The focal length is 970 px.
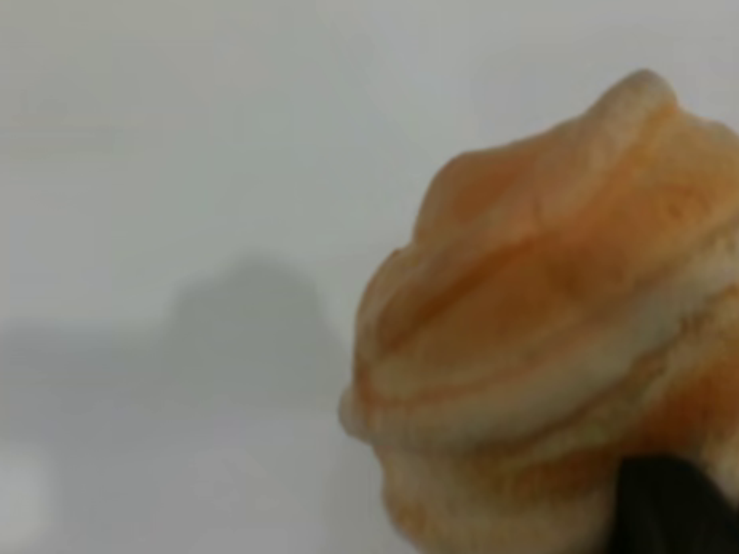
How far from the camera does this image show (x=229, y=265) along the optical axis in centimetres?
31.0

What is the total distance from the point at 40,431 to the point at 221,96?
0.120 metres

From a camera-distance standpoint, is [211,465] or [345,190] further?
[345,190]

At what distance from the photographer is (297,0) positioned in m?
0.328

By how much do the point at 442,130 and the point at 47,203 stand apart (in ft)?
0.433

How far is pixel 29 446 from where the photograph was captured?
0.287 meters

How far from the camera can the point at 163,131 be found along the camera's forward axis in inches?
12.24

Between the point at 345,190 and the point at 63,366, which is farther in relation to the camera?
the point at 345,190

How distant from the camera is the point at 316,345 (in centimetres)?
31.3

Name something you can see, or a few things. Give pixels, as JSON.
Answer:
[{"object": "striped bread", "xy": [572, 372]}]

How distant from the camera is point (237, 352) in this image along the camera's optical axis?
30.7 cm

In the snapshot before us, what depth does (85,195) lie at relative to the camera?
302mm

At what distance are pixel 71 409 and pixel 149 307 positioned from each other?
39 millimetres

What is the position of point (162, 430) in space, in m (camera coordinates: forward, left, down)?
(0.297, 0.064, 0.047)

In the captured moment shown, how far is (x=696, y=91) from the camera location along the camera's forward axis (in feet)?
1.184

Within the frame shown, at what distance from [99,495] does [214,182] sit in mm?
104

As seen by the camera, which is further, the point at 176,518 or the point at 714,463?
the point at 176,518

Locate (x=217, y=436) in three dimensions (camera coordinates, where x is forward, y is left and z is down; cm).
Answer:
(30.1, 4.7, 5.0)
